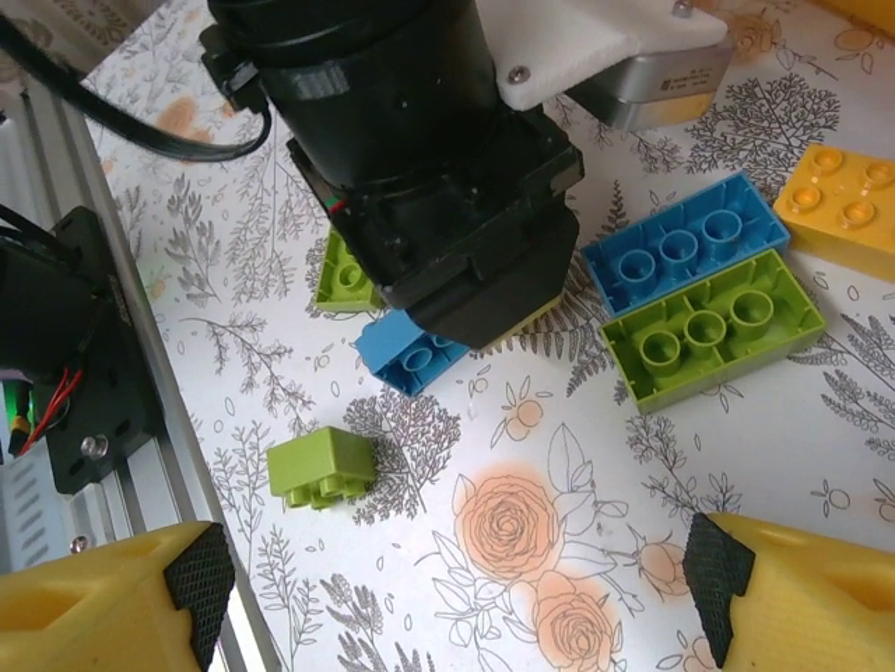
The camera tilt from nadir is 30 degrees.
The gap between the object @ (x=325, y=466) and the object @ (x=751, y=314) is 0.11 metres.
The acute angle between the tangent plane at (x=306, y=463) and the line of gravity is 89 degrees.
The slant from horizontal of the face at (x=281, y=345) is 0 degrees.
